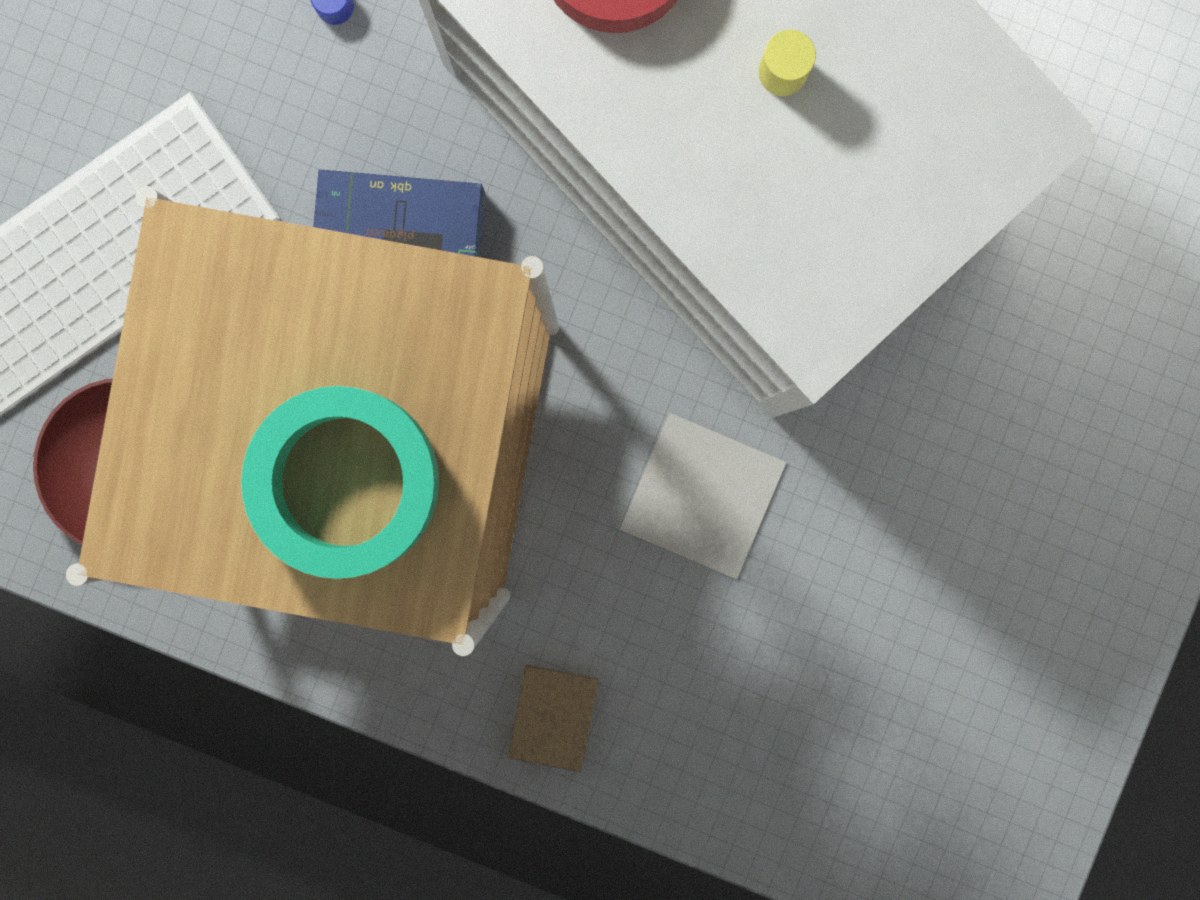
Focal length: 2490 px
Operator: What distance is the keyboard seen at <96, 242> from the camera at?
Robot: 2.08 m
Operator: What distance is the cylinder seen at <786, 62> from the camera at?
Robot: 1.61 m
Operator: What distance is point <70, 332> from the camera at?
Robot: 2.08 m
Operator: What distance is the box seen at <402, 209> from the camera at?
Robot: 2.03 m
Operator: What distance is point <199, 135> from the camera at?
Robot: 2.08 m
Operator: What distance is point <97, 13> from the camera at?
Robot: 2.10 m
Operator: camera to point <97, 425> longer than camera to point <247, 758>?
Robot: no
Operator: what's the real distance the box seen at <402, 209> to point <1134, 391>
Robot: 0.63 m
